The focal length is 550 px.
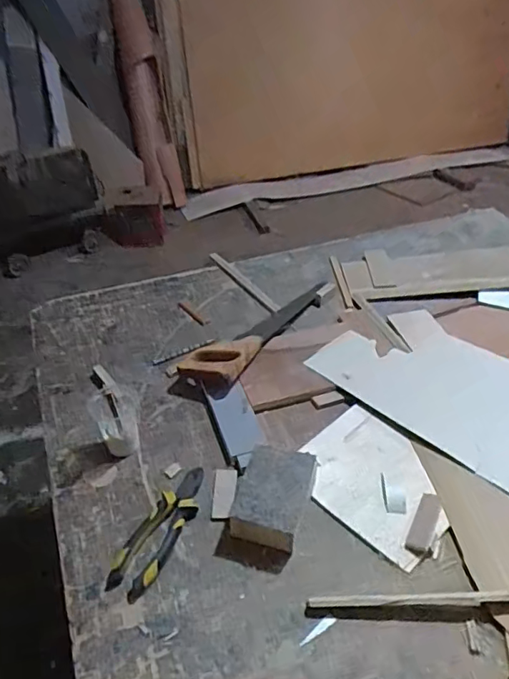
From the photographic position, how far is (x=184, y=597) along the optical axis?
65.0 centimetres

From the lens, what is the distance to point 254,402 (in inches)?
35.07

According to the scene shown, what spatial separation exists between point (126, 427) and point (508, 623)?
0.54 meters

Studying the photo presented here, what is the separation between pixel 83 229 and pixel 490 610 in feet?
8.56

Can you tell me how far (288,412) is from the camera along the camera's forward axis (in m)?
0.89

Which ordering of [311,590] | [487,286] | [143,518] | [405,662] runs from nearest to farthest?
1. [405,662]
2. [311,590]
3. [143,518]
4. [487,286]

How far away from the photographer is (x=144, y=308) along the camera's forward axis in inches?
45.00

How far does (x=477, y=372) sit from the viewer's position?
0.89 meters

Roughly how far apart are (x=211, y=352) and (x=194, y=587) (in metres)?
0.40

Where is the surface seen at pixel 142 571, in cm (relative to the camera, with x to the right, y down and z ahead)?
(-13.6, 28.2, 66.4)

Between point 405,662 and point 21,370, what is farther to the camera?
point 21,370

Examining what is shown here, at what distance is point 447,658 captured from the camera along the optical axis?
0.59 metres

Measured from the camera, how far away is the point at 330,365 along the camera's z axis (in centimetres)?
95.1

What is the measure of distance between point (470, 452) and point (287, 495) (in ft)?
0.95

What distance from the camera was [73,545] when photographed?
0.70 m

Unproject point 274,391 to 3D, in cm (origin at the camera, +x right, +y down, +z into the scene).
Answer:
(3.4, 8.6, 90.4)

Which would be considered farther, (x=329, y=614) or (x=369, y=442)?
(x=369, y=442)

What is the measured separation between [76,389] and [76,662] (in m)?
0.44

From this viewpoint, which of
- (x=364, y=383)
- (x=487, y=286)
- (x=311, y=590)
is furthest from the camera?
(x=487, y=286)

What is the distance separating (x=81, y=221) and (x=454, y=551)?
8.249ft

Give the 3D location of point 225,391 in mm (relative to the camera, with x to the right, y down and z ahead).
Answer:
(-48, 85, 896)

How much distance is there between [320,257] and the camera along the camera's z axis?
4.220 ft

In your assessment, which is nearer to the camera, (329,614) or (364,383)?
(329,614)
